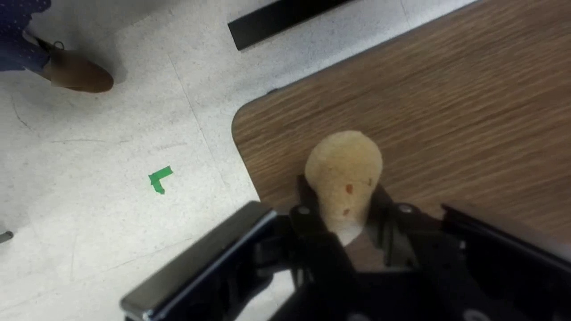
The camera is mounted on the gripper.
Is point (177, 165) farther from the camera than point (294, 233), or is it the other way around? The farther one is point (177, 165).
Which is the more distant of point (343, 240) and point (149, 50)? point (149, 50)
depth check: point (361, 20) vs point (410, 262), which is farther Point (361, 20) is more distant.
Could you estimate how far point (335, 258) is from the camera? Depth: 91 mm.
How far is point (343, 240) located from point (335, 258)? I get 62 mm.
